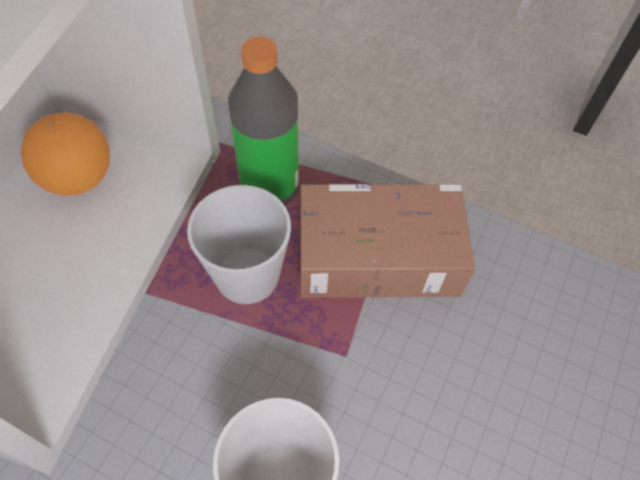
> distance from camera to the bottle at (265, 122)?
54.0 cm
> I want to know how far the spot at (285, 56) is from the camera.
191.7 cm
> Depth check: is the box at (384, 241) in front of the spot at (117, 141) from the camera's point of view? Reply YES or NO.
YES
